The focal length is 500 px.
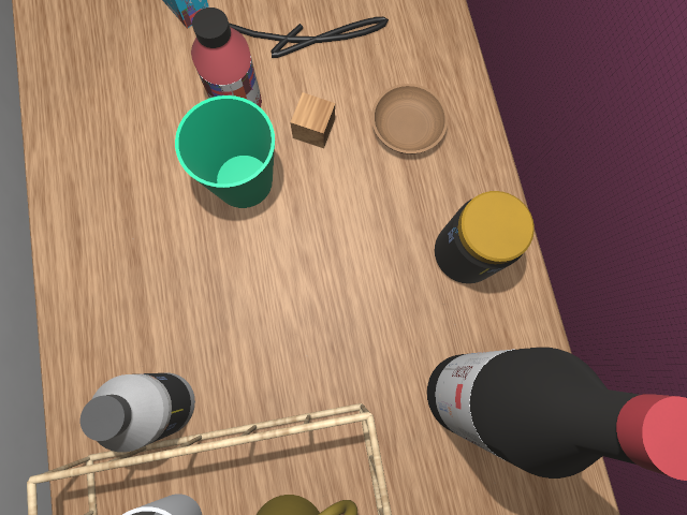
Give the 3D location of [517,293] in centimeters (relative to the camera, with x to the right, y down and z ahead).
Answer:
(17.7, 3.6, 50.3)

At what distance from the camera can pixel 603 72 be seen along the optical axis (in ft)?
2.576

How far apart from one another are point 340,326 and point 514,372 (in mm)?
225

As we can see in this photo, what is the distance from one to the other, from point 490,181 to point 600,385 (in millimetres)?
308

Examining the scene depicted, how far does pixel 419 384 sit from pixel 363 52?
14.42 inches

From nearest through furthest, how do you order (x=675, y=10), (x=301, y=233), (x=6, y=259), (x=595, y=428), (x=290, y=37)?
(x=595, y=428) → (x=301, y=233) → (x=290, y=37) → (x=675, y=10) → (x=6, y=259)

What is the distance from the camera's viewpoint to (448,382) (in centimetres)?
40.4

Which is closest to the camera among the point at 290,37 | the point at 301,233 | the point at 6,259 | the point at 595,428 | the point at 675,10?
the point at 595,428

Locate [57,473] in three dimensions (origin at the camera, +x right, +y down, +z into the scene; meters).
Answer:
(-0.211, 0.159, 0.365)

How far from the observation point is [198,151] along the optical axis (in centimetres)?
46.6

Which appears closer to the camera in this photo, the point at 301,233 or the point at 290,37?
the point at 301,233

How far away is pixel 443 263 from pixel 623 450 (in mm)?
290

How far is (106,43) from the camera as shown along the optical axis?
0.550 meters

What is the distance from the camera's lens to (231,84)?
461mm

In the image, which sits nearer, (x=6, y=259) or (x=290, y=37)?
(x=290, y=37)

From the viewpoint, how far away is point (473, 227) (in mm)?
408

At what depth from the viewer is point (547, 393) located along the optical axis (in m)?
0.262

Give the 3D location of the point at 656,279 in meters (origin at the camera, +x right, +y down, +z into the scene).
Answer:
(0.479, 0.034, 0.758)

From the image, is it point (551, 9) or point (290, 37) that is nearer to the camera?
point (290, 37)

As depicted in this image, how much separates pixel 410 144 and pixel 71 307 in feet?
1.253

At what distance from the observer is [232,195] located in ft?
1.483

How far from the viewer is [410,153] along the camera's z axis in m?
0.514
